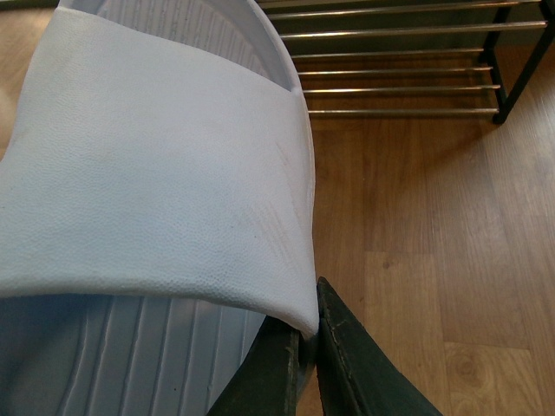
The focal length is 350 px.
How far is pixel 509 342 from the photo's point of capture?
0.439m

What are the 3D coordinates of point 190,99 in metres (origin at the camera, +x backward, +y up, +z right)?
(-0.083, 0.027, -0.021)

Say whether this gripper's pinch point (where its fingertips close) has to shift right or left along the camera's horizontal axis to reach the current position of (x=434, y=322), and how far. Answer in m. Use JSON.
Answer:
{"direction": "right", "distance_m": 0.204}

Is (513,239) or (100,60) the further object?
(513,239)

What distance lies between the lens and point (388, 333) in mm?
464

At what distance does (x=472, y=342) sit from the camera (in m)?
0.445

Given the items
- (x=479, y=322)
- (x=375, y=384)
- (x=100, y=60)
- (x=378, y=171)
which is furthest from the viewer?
(x=378, y=171)

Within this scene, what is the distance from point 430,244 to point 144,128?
51.9 centimetres

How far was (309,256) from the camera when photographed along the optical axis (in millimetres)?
85

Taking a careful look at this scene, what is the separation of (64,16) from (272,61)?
0.198 ft

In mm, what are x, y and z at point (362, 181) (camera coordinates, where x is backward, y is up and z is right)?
(-586, 52, 143)

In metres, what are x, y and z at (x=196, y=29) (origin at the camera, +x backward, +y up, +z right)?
(-0.116, 0.062, -0.028)

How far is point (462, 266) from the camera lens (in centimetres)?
49.6

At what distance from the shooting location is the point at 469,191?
0.551 metres

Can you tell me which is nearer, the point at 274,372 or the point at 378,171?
the point at 274,372

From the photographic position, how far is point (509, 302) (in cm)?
46.2

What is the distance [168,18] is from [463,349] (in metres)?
0.494

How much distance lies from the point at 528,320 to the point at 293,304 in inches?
20.18

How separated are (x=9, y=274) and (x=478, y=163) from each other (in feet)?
2.124

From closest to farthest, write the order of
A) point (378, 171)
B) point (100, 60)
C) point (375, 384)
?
point (375, 384)
point (100, 60)
point (378, 171)

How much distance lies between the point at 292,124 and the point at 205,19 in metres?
0.049

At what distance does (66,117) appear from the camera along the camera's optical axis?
7.3 centimetres

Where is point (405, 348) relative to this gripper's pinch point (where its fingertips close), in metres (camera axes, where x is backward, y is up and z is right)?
(-0.352, -0.158, 0.160)

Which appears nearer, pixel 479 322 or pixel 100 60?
pixel 100 60

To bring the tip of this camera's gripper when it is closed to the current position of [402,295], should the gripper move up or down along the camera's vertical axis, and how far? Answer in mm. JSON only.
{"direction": "down", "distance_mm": 95}

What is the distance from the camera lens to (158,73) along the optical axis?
0.283 feet

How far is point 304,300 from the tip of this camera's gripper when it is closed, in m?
0.027
